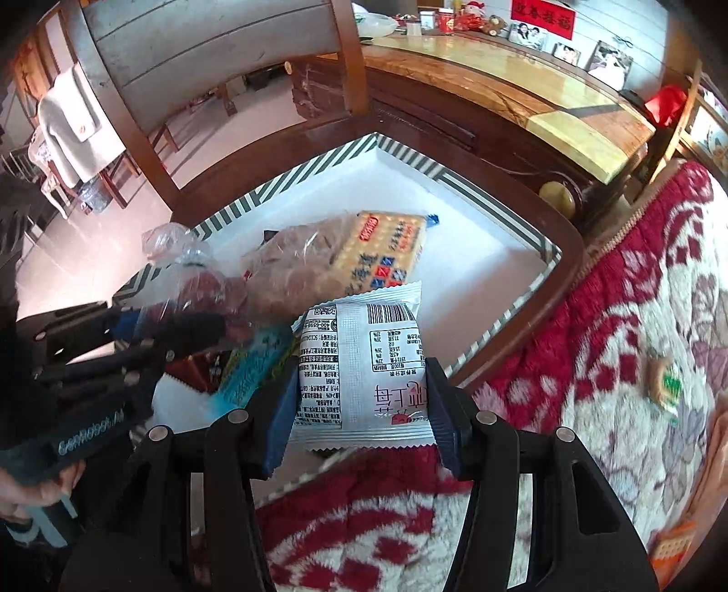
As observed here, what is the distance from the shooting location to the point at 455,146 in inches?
11.75

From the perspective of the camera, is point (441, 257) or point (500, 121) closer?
point (441, 257)

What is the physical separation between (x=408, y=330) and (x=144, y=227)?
57.03 inches

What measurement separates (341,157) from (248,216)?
11.2 cm

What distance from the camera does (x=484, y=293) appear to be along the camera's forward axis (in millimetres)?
194

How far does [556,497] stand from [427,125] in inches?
28.63

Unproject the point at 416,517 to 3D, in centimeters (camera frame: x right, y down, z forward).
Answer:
(3.6, 14.2, 13.8)

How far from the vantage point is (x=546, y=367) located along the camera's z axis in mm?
179

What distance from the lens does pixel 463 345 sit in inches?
7.00

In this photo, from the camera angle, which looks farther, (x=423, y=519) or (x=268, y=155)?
(x=268, y=155)

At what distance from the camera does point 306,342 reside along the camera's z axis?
0.112 m

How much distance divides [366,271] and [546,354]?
6.17 inches

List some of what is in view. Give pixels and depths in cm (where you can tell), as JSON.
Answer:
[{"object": "small biscuit pack", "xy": [664, 383]}, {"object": "bag", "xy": [200, 283], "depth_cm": 13.9}, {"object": "yellow cracker pack", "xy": [387, 255], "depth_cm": 19.0}, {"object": "barcode", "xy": [388, 313], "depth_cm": 11.8}]

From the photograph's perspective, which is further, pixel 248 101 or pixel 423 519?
pixel 248 101

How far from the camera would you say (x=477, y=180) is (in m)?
0.263

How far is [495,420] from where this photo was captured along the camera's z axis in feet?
0.237

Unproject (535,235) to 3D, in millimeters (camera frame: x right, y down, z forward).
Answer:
(132, -47, 178)

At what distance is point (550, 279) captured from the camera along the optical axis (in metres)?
0.199
